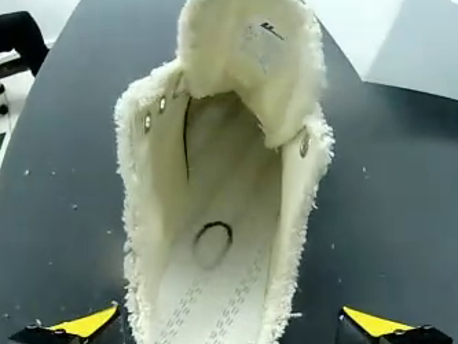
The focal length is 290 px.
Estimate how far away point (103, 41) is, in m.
0.277
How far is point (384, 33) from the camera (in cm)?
22.6
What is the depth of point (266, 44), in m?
0.133
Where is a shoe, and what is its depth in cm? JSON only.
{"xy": [226, 134], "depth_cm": 21.5}
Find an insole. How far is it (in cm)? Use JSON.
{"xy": [211, 292], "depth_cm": 16.4}
